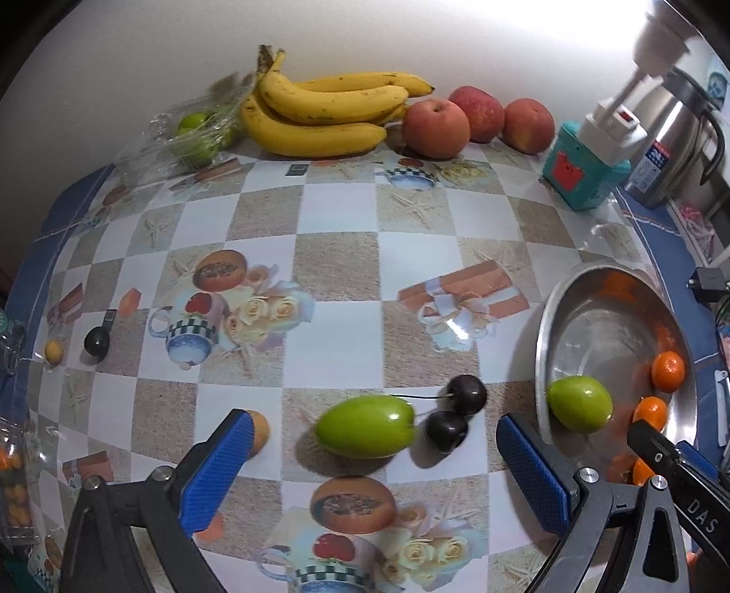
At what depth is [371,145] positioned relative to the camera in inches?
10.88

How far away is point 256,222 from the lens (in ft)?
0.791

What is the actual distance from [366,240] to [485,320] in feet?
0.360

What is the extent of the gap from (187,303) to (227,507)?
0.158m

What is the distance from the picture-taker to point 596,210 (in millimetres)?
272

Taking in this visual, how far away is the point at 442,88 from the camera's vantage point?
1.015 feet

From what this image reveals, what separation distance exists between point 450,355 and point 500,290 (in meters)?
0.070

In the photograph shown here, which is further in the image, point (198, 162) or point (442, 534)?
point (198, 162)

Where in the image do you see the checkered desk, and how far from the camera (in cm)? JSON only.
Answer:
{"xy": [340, 258], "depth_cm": 22.2}

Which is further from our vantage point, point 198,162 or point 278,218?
point 198,162

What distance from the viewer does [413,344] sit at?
19.2cm

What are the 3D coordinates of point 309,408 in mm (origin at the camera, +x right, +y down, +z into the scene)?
(-36, 70, 172)

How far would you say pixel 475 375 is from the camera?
7.16 inches

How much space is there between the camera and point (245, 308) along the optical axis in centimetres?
20.4

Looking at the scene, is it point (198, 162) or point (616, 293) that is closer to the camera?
point (616, 293)

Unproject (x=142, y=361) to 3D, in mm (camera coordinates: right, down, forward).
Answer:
(-183, 48, 184)

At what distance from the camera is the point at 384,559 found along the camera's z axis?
12.4cm

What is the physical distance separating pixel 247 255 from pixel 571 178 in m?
0.339

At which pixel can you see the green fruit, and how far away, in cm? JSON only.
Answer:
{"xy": [366, 426], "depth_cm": 13.8}
